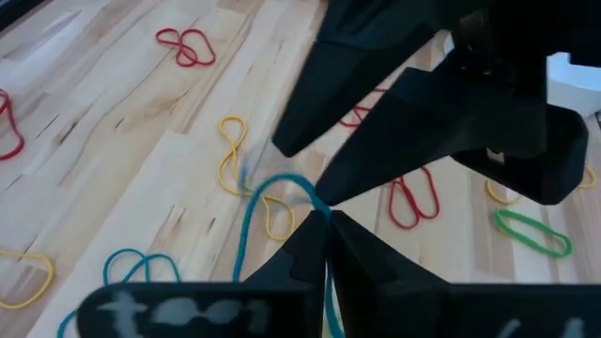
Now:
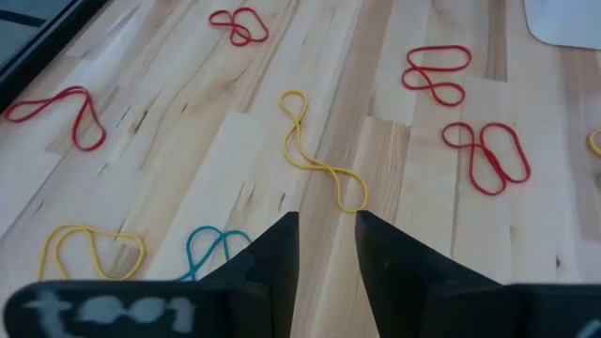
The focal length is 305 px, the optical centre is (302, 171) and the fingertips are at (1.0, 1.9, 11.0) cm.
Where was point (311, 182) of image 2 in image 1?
[241, 208]
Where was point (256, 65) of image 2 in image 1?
[200, 87]
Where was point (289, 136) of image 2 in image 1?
[225, 161]
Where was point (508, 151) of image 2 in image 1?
[423, 189]
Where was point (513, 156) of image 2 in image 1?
[426, 193]
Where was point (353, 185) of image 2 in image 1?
[282, 213]
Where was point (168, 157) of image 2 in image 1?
[94, 173]
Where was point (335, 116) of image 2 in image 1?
[272, 145]
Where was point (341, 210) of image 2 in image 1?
[268, 237]
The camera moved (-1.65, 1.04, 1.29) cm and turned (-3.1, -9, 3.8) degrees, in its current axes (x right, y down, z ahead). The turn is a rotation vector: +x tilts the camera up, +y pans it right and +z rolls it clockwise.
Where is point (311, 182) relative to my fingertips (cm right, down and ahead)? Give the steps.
In image 1: (241, 208)
Lens distortion: small
With the camera's turn undone = (241, 208) rotated by (3.1, 9, -3.8) degrees = (292, 193)
Parallax in x = 292 − 311 = -19 px
Pixels from centre = 292 − 302 = -10 px
Depth = (focal length × move right − pixels from centre × move ahead) ÷ parallax = (305 × (-1.65) − (-10) × 1.29) ÷ (-19) = (-503.25 − (-12.9)) ÷ (-19) = -490.35 ÷ (-19) = 25.8 cm
Right of the camera = (x − centre x) × depth ÷ focal length = (311 − 302) × 25.8 ÷ 305 = 0.8 cm
Down from the camera = (y − centre y) × depth ÷ focal length = (182 − 171) × 25.8 ÷ 305 = 0.9 cm
Offset = (right, down, depth) − fingertips = (0.8, 0.9, 25.8) − (1.0, 1.9, 11.0) = (-0.2, -1.0, 14.8) cm
Between the fingers? no
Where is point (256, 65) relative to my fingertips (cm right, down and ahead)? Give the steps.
In image 1: (200, 87)
Lens distortion: small
With the camera's turn undone = (200, 87) rotated by (3.1, 9, -3.8) degrees = (244, 78)
Parallax in y = 78 − 65 = 13 px
Pixels from centre = 78 − 171 = -93 px
Depth = (focal length × move down − pixels from centre × move ahead) ÷ parallax = (305 × 1.04 − (-93) × 1.29) ÷ 13 = (317.2 − (-119.97)) ÷ 13 = 437.17 ÷ 13 = 33.6 cm
Right of the camera = (x − centre x) × depth ÷ focal length = (256 − 302) × 33.6 ÷ 305 = -5.1 cm
Down from the camera = (y − centre y) × depth ÷ focal length = (65 − 171) × 33.6 ÷ 305 = -11.7 cm
Offset = (right, down, depth) − fingertips = (-5.1, -11.7, 33.6) − (1.0, 1.9, 11.0) = (-6.1, -13.6, 22.6) cm
Between the fingers? no
